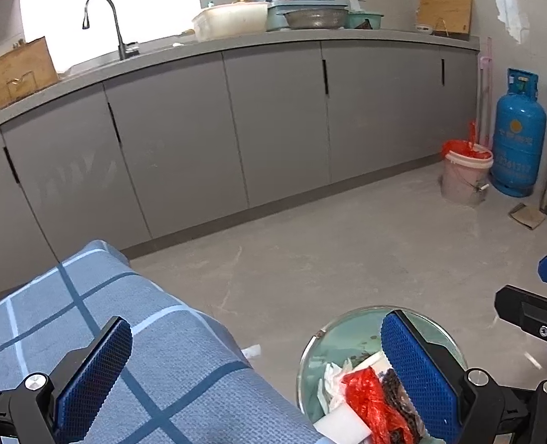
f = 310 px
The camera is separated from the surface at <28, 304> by 31.6 cm.
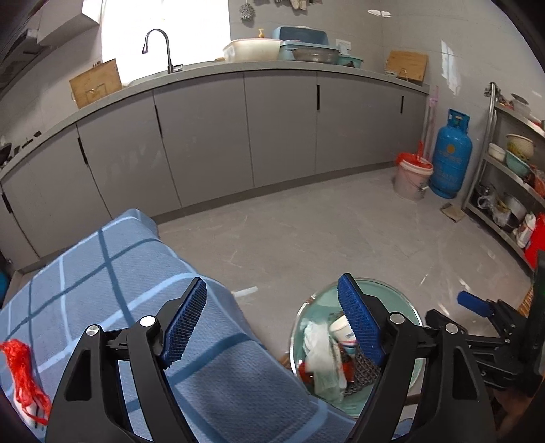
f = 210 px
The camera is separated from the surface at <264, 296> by 75.5 cm.
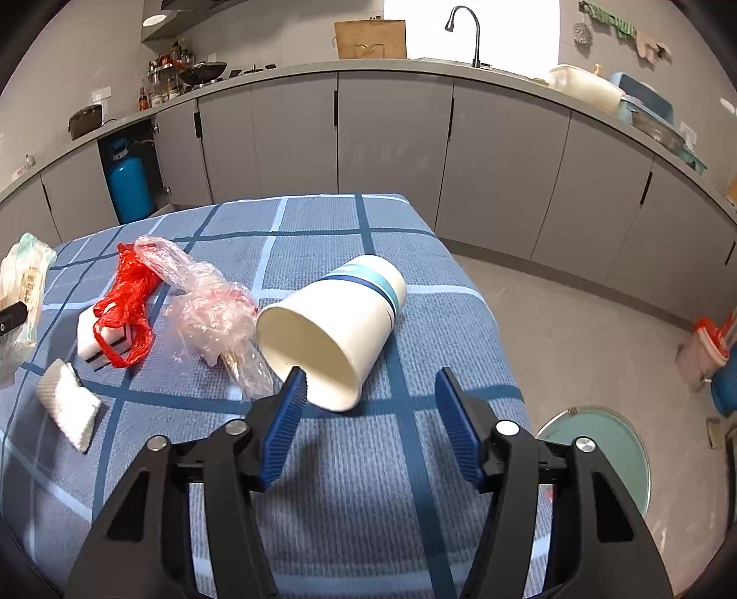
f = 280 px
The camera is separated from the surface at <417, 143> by 90.8 cm.
